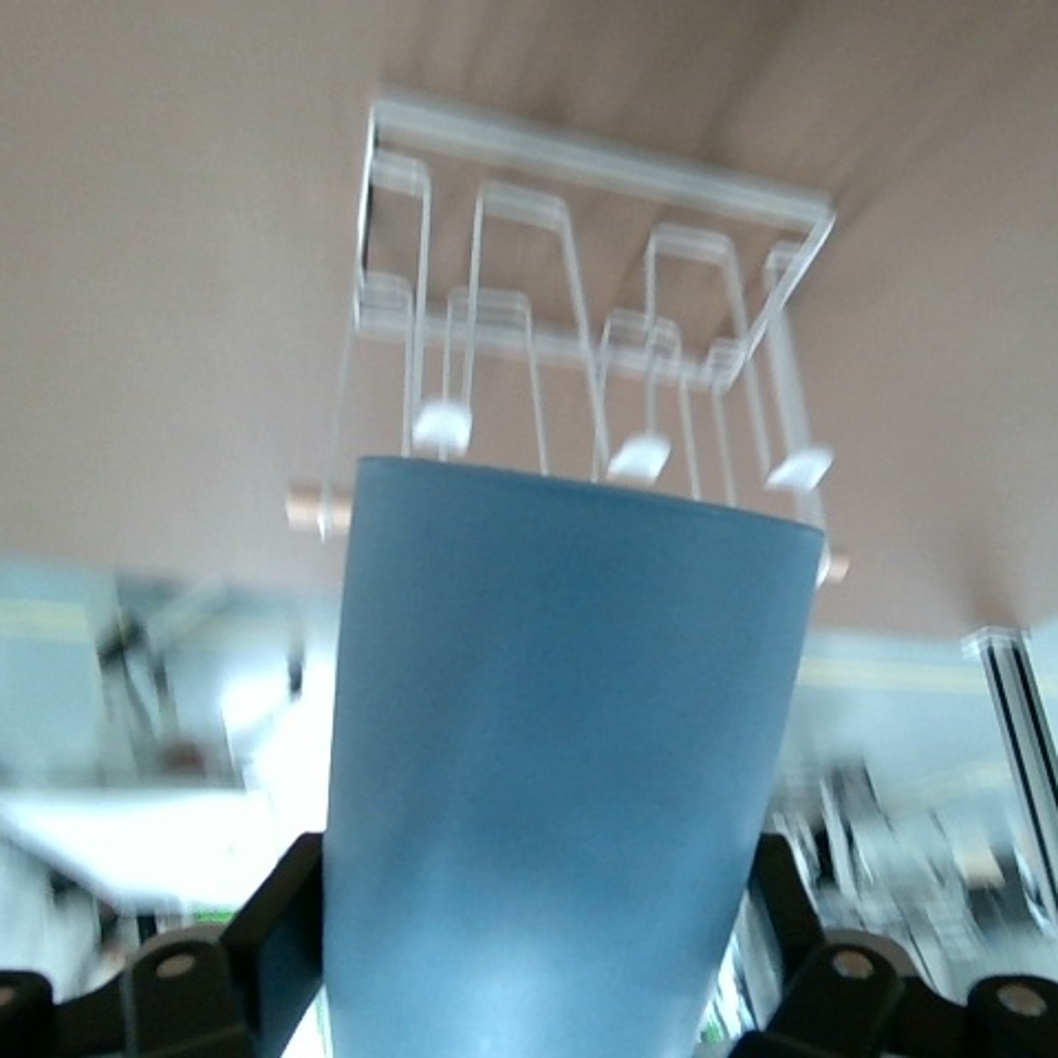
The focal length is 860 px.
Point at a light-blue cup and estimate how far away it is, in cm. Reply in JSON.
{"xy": [556, 750], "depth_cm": 12.4}
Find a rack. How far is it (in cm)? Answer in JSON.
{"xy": [567, 331], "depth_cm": 49.6}
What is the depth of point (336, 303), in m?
0.468
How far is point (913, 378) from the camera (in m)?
0.551
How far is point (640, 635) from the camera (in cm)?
12.4
